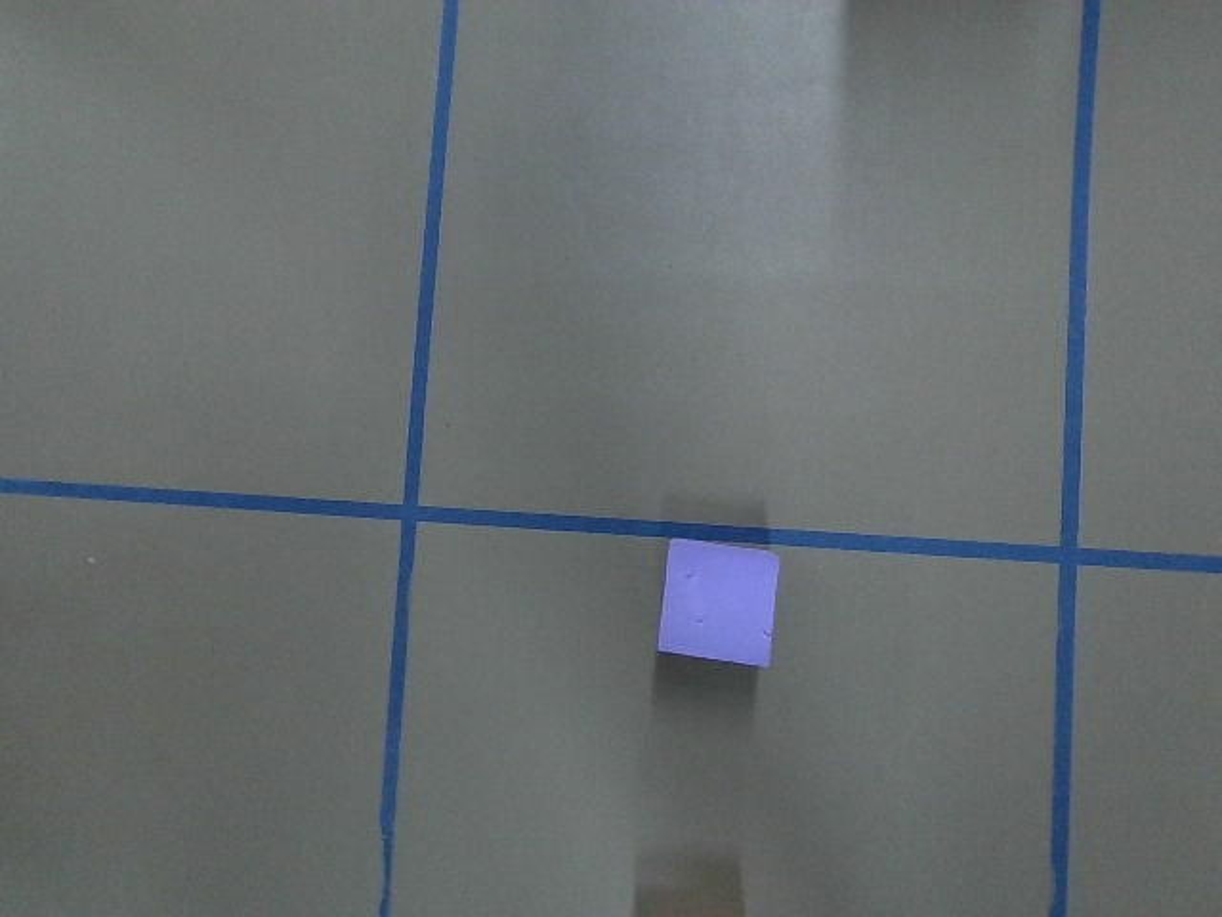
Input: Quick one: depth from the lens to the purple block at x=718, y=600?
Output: 18.8 in
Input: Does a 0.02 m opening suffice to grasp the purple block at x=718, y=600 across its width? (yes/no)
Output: no
